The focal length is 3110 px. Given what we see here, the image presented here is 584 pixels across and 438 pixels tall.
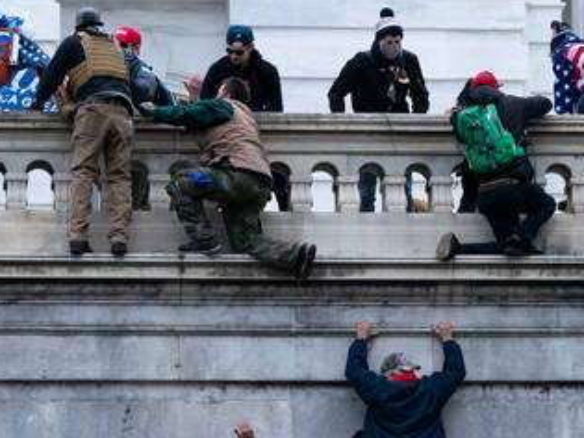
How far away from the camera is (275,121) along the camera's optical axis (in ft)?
90.2

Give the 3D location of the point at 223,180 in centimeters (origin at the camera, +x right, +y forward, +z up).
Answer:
(-59, 2667, 33)

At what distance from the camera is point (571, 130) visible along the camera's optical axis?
27.8 m

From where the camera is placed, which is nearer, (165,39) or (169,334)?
(169,334)

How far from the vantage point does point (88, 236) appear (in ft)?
88.6

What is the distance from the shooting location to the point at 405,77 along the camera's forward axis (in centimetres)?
2953

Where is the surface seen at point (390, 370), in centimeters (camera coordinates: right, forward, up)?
(84, 2670, -130)

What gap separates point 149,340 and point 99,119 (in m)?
1.95

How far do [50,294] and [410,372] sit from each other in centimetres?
316

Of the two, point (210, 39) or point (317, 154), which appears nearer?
point (317, 154)

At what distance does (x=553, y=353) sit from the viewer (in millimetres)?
27168

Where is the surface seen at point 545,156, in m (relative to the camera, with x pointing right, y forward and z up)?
(2.27, 27.84, 0.56)

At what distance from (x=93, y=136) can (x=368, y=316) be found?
9.34 feet

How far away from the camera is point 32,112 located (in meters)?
27.3

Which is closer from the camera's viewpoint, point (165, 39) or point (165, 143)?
point (165, 143)

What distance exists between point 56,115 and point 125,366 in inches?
91.1

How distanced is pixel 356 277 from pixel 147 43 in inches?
554

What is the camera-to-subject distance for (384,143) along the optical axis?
27.7 meters

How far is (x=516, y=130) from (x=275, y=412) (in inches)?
129

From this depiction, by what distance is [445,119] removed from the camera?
2760cm

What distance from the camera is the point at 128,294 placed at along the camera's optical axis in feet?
88.0
